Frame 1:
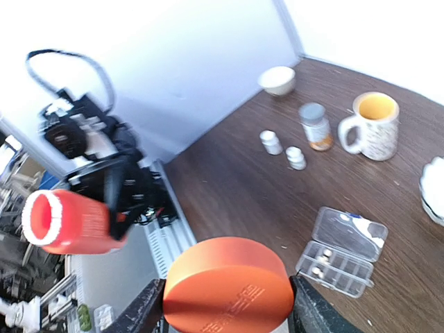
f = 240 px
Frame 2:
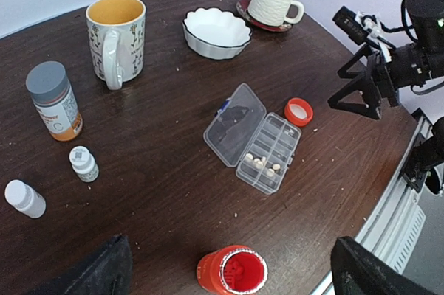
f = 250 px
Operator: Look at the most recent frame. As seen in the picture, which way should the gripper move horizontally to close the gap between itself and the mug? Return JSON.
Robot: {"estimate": "left"}
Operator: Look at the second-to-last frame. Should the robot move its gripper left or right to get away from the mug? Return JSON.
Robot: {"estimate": "left"}
